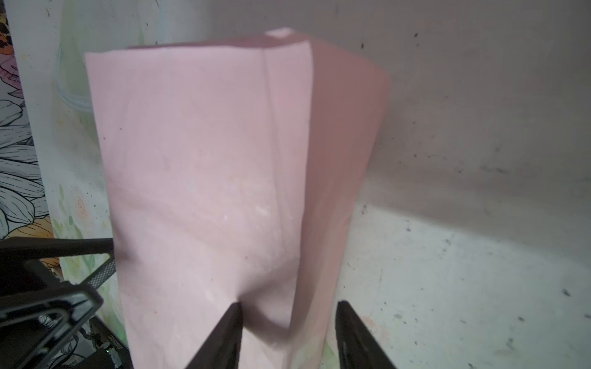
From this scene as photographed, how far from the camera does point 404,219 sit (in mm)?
125

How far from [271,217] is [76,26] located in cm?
37.5

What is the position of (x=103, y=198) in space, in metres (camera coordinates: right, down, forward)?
(-0.284, 0.004, 0.314)

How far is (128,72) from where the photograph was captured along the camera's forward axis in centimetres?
8.4

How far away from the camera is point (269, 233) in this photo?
0.070 meters

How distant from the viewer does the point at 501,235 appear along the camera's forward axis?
4.15 inches

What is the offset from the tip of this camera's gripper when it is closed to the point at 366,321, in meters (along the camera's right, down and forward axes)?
(0.056, 0.035, 0.055)

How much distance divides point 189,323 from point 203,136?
3.75 inches

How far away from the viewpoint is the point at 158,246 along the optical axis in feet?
0.353

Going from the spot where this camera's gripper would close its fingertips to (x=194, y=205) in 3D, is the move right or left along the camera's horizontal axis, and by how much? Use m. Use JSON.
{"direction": "left", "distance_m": 0.038}

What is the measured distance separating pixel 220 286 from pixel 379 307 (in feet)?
0.368

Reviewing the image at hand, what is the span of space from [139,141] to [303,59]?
3.33 inches

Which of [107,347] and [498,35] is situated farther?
[107,347]

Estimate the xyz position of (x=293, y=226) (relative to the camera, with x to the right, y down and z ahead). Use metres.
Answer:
(0.001, 0.009, 0.065)

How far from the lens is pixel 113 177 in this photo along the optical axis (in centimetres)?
11.5

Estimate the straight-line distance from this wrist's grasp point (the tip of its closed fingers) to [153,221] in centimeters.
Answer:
7.9

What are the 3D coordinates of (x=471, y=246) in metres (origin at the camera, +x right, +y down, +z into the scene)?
(0.099, 0.026, 0.112)

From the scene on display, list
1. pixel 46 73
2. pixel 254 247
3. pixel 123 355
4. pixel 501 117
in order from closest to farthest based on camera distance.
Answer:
pixel 254 247
pixel 501 117
pixel 46 73
pixel 123 355

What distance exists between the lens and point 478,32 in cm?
9.5

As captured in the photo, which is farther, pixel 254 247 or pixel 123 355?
pixel 123 355

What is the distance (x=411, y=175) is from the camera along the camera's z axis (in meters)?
0.119

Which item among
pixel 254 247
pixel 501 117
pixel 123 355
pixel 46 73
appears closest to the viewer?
pixel 254 247

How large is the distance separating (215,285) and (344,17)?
5.94 inches

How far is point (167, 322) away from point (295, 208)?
0.117m

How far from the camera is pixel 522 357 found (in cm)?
11.1

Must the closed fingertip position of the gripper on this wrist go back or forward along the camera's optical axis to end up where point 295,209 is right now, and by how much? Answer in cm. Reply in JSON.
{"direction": "back", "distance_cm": 3.2}
